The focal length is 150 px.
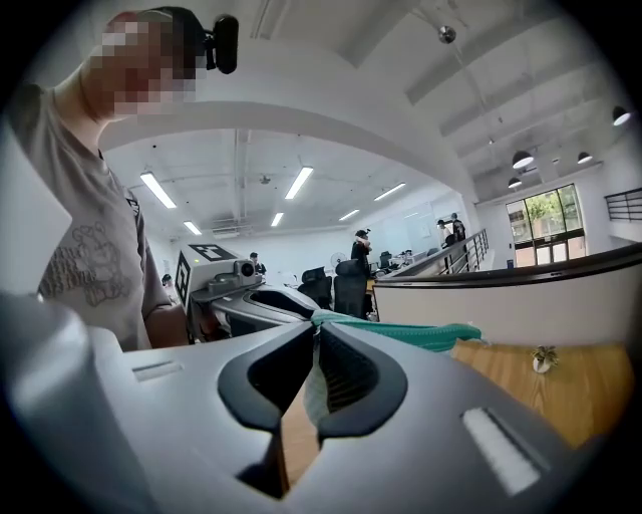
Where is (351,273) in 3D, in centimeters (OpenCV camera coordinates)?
(32.6, 23.8, 154.7)

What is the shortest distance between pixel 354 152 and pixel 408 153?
2.46m

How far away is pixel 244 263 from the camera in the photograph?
0.19 m

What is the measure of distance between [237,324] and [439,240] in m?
5.46

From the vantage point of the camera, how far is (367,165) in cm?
405.8

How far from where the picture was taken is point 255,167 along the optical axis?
311.7cm

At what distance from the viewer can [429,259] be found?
1.38 meters

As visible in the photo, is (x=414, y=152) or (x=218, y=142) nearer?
(x=414, y=152)

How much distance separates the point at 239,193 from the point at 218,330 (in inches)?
169.22

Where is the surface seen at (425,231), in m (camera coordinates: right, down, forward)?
(3.477, -0.637, 4.386)

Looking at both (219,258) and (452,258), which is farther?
(452,258)

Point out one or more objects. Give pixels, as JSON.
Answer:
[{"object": "pouch", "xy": [425, 334]}]

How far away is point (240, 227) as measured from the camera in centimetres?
527.4

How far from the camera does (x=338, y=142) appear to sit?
1108 millimetres

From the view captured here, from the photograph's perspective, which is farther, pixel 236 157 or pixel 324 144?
pixel 324 144

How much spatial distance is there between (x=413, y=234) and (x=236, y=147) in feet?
17.98

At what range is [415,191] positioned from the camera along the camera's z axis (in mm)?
4670

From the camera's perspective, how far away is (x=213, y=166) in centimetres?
243.4
